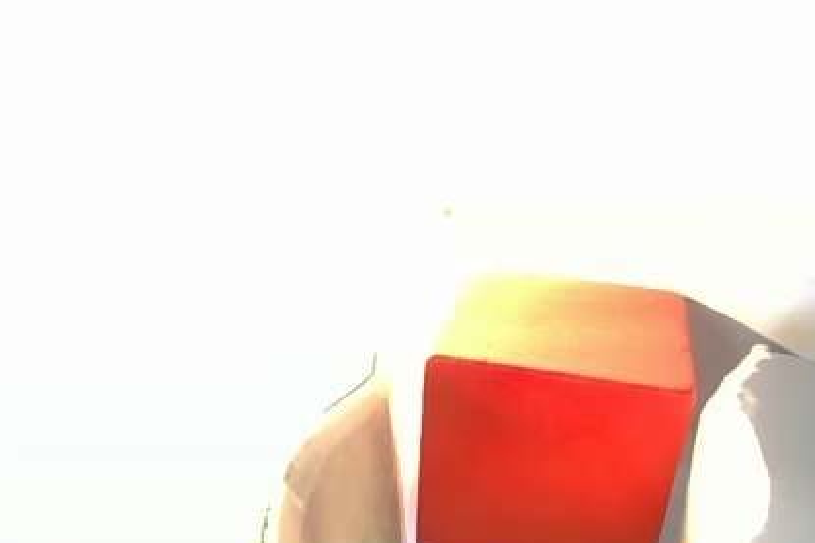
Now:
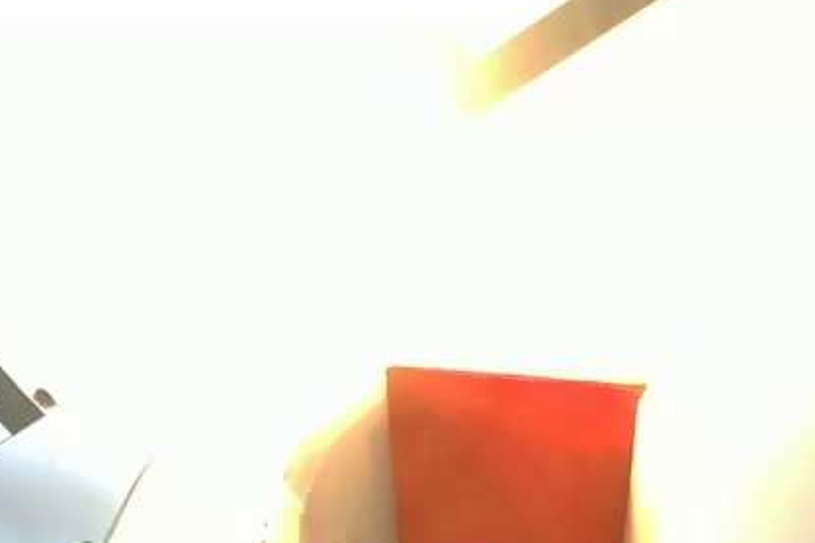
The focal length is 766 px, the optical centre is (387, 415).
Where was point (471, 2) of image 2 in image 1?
out of view
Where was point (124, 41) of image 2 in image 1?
out of view
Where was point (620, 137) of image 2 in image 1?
out of view
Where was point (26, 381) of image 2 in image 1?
out of view
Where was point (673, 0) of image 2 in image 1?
out of view
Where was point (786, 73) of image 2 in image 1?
out of view
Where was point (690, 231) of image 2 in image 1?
out of view
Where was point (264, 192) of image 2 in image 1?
out of view
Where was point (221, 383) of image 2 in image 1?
out of view
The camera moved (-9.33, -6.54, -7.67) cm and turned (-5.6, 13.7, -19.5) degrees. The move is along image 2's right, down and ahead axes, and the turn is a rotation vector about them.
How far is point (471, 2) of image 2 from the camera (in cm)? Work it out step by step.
In image 1: out of view, so can't triangulate
Estimated depth ≈ 17.5 cm
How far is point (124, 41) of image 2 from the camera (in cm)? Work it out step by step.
In image 1: out of view, so can't triangulate
Estimated depth ≈ 19.8 cm
